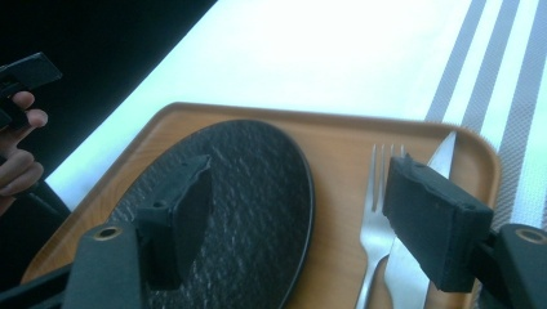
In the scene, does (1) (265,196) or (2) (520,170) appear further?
(1) (265,196)

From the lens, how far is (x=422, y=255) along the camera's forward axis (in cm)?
8.1

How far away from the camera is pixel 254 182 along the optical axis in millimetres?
215

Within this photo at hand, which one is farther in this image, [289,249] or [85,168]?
[85,168]

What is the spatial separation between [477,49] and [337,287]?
8.10 inches

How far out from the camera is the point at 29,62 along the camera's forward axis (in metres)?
0.246

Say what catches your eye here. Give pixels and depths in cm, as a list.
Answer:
- tray (336, 138): 22.2 cm

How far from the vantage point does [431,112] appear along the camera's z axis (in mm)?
199

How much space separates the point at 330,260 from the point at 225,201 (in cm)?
9.5

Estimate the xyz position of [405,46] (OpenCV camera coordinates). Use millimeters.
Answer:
(122, -99, 255)

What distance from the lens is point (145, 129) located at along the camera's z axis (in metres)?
0.377

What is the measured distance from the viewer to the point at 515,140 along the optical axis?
0.161 metres

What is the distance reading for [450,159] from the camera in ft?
0.524

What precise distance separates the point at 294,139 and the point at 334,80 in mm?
78

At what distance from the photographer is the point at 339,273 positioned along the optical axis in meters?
0.161

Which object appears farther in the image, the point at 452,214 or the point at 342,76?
the point at 342,76

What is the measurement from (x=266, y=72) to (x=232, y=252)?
0.225m

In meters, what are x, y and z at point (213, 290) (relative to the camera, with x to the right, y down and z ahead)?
(-0.039, 0.088, 0.181)
